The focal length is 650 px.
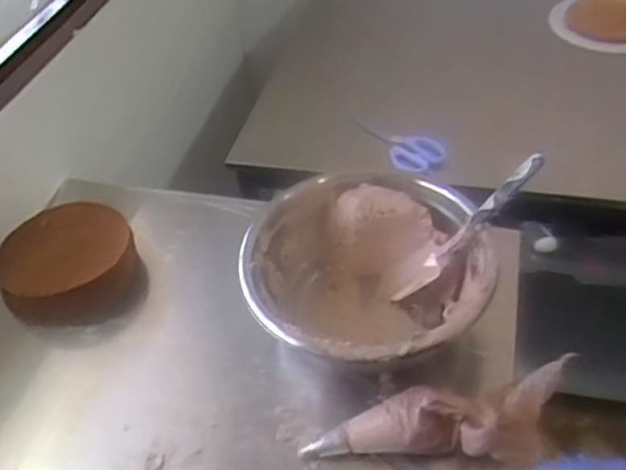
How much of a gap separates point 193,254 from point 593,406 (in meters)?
1.035

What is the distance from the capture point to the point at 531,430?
625 millimetres

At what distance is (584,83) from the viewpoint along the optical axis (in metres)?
1.303

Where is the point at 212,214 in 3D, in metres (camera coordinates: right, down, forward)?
(-0.143, -0.029, 0.915)

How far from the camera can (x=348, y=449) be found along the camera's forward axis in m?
0.638

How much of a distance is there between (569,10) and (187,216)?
0.909 meters

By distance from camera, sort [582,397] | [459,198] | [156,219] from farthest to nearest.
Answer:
[582,397], [156,219], [459,198]

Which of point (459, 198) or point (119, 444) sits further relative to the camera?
point (459, 198)

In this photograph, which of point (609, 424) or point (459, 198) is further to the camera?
point (609, 424)

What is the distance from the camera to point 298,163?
149.6 centimetres

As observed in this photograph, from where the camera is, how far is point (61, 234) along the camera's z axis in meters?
0.831

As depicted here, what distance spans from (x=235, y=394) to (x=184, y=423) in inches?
2.43

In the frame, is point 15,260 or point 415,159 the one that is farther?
point 415,159

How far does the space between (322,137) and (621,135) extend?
1.985 ft

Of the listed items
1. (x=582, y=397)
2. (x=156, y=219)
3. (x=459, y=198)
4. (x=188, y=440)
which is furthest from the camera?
(x=582, y=397)

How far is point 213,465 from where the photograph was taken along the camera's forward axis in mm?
656

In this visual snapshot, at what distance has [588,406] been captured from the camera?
1447 millimetres

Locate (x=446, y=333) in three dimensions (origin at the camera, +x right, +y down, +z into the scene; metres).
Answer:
(0.127, 0.094, 0.616)

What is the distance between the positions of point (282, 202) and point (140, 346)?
241 mm

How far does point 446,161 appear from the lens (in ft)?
3.312

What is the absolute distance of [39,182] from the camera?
1.046 metres

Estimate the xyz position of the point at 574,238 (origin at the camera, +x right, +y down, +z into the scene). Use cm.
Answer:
(40.8, 0.6, 100.9)

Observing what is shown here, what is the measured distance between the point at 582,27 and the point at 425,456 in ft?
3.575
